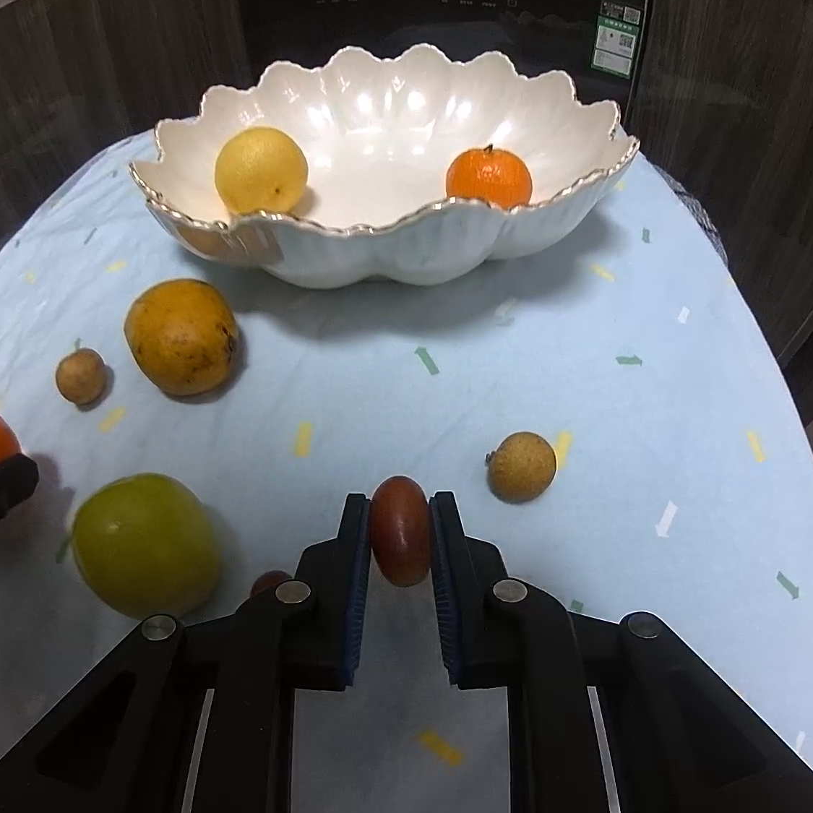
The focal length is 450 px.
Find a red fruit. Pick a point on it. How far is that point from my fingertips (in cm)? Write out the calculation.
Where the fingertips would meet: at (402, 513), depth ~ 12.9 cm
Red fruit: at (399, 532), depth ~ 11.0 cm
Ahead = object depth - fingertip depth = 11.0 - 12.9 = -1.9 cm
Right of the fingertips ~ -0.1 cm
Down from the fingertips ~ 0.0 cm
Distance = sqrt(ahead**2 + right**2 + down**2) = sqrt((-1.9)**2 + (-0.1)**2 + 0.0**2) = 1.9 cm
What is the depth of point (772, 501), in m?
0.133
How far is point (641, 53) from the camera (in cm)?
31.1
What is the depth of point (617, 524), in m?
0.140
